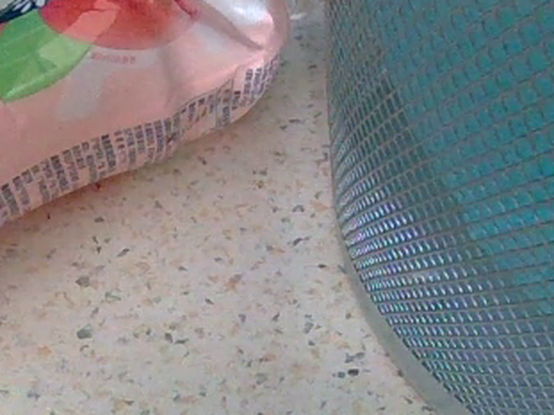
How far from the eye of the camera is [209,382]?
186mm

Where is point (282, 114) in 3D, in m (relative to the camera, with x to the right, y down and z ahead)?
(0.002, -0.033, 0.249)

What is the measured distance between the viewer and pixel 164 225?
0.22 metres

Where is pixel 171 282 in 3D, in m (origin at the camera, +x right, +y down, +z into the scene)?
(-0.030, 0.022, 0.206)

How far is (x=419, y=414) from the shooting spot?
178 millimetres

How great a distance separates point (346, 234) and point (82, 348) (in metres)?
0.08

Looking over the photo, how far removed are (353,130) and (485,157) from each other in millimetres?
40

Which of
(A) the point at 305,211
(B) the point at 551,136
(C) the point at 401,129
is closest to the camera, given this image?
(B) the point at 551,136

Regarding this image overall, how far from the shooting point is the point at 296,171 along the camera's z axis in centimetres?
23.2

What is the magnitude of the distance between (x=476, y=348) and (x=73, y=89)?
0.382 ft

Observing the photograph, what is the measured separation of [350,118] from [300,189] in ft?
0.28

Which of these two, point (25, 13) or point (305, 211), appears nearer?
point (25, 13)

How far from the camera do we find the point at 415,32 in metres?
0.11

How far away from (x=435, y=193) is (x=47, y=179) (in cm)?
11.1

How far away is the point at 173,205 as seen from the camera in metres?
0.22

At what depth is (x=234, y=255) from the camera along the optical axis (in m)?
0.21

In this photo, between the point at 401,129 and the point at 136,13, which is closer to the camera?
the point at 401,129

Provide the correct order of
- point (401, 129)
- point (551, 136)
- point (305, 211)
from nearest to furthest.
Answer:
point (551, 136) < point (401, 129) < point (305, 211)

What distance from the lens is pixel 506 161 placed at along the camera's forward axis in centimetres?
10.7

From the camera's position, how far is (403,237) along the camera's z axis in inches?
5.74

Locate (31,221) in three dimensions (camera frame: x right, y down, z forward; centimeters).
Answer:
(-7.6, 0.4, 22.2)

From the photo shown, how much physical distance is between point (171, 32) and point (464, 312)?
108mm

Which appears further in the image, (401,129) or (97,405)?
(97,405)
